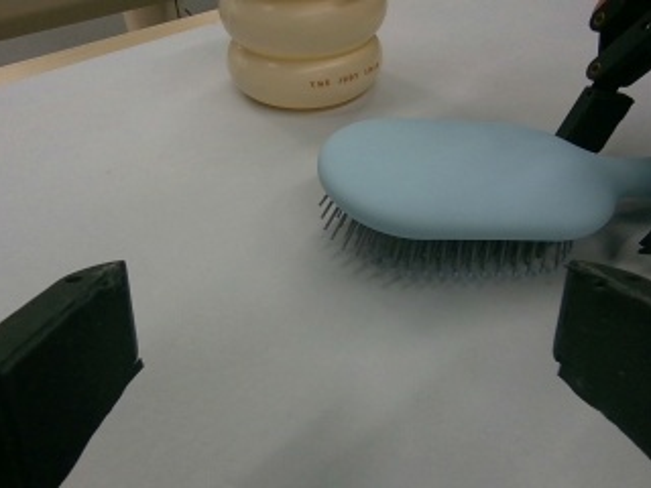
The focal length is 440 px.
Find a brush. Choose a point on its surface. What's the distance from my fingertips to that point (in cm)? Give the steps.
Where the fingertips would meet: pixel (346, 273), depth ~ 11.4 cm
Brush: pixel (466, 198), depth ~ 16.6 cm
Ahead = object depth - fingertip depth = 16.6 - 11.4 = 5.2 cm
Right of the fingertips ~ 5.0 cm
Down from the fingertips ~ -2.5 cm
Distance = sqrt(ahead**2 + right**2 + down**2) = sqrt(5.2**2 + 5.0**2 + (-2.5)**2) = 7.6 cm
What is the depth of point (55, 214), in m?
0.219
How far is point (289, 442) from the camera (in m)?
0.139
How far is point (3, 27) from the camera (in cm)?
128.4
